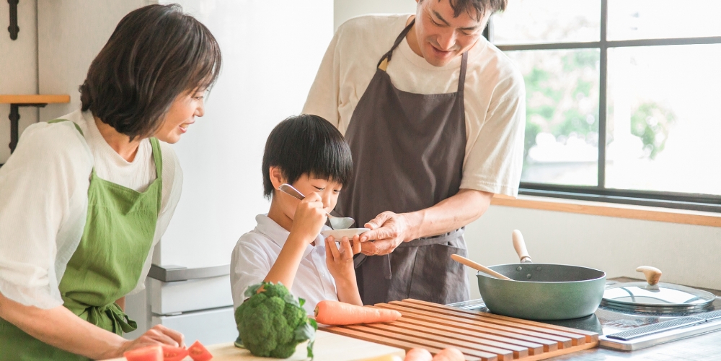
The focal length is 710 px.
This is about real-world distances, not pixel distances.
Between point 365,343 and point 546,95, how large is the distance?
2.25 metres

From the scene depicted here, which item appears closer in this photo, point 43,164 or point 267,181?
point 43,164

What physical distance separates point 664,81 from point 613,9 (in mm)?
358

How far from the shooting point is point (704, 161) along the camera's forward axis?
2.63 m

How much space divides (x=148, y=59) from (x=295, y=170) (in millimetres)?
467

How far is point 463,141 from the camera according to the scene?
1764mm

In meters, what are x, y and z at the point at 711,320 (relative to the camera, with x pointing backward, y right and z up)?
(-1.37, 0.68, -0.27)

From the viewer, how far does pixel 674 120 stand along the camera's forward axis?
2693mm

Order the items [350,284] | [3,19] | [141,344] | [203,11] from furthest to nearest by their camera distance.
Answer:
[3,19]
[203,11]
[350,284]
[141,344]

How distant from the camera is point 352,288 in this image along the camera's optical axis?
5.21ft

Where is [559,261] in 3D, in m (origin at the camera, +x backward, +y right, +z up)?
(-2.83, 0.80, -0.32)

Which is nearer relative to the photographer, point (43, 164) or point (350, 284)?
point (43, 164)

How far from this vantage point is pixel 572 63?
3004 mm

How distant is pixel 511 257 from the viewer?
2979 millimetres

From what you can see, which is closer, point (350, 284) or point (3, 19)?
point (350, 284)

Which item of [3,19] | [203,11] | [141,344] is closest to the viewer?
[141,344]

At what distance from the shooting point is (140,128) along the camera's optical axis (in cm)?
123

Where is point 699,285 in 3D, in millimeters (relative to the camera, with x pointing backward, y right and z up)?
(-2414, 1157, -359)

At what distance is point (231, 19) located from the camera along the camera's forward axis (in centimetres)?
241

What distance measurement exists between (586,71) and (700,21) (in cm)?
49

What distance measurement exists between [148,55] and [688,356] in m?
1.03

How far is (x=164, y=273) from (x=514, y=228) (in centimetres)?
144

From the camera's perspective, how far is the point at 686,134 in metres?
2.67
